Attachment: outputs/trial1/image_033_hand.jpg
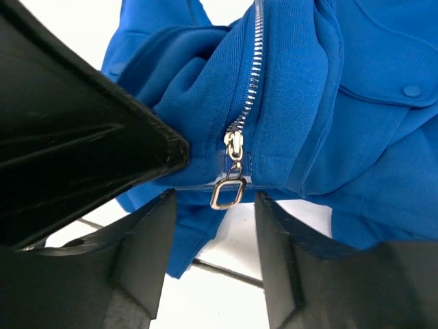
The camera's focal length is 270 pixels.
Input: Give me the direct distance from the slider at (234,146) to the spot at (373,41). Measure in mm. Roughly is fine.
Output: 212 mm
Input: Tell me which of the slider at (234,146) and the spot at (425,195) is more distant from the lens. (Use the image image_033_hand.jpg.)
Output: the spot at (425,195)
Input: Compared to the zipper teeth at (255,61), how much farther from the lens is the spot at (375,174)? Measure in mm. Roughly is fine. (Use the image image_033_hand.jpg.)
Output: 126 mm
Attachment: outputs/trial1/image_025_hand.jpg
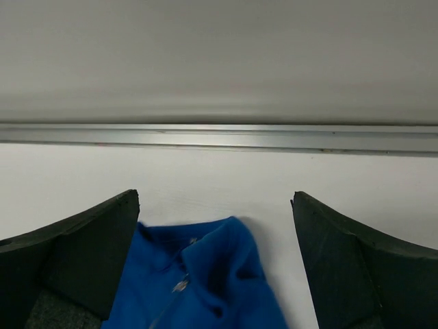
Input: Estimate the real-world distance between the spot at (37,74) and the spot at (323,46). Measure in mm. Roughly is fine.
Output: 373 mm
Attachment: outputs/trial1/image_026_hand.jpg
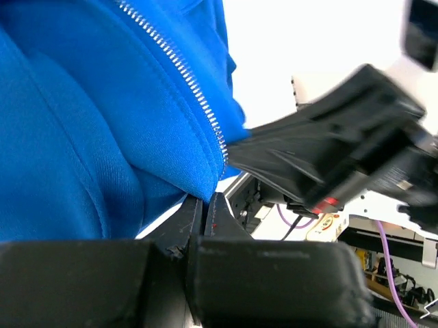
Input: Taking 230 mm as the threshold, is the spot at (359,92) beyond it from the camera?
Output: no
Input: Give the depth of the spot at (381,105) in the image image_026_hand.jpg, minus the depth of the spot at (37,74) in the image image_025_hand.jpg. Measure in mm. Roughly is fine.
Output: -203 mm
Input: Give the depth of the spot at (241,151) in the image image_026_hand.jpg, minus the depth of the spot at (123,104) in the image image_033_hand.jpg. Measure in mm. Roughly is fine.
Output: 102 mm
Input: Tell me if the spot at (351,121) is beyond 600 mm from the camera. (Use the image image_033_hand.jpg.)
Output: no
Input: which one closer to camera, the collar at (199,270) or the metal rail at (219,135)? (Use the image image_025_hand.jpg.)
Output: the collar
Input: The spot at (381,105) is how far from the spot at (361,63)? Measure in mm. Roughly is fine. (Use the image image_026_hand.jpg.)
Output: 509 mm
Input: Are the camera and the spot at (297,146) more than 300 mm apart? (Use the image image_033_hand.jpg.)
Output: no
